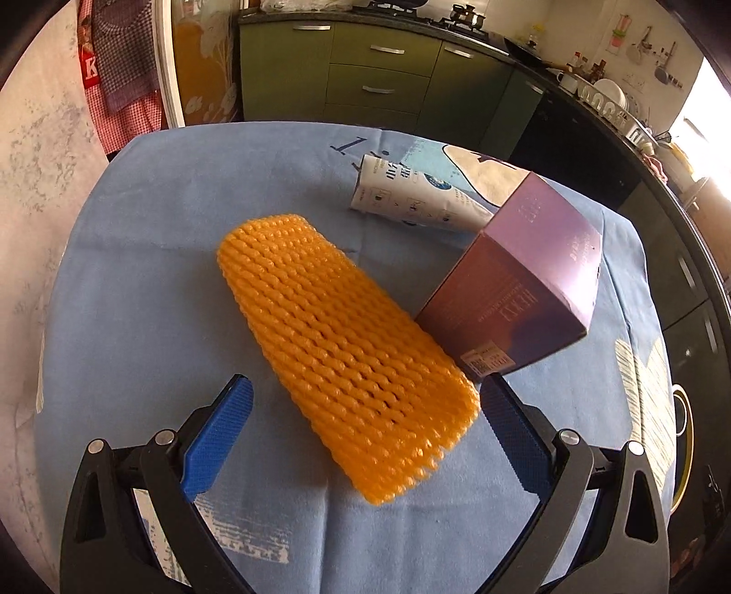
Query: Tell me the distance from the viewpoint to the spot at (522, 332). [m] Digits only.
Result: 0.090
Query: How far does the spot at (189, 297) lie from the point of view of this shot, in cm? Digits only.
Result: 13.3
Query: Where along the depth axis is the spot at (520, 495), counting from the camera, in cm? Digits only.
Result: 10.9
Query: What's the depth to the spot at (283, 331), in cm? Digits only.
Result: 10.9
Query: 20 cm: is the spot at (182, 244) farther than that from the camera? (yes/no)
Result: No.
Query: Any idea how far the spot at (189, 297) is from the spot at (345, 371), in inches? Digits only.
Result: 3.8
